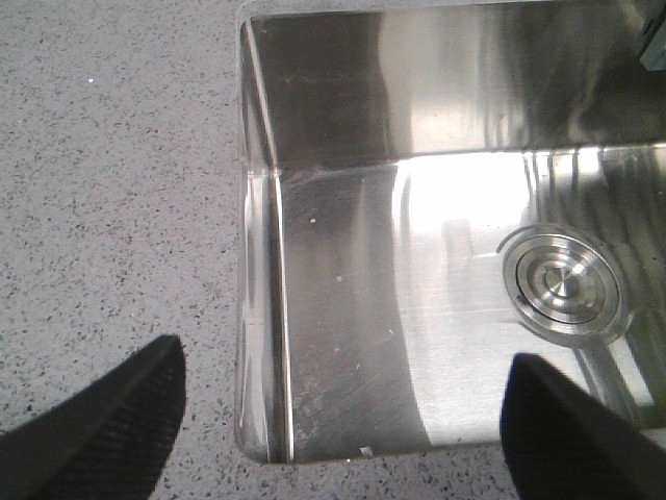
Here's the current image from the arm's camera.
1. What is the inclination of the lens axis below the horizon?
Approximately 61°.
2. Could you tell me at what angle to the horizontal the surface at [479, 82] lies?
Approximately 88°.
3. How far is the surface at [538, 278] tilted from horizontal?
Approximately 2°.
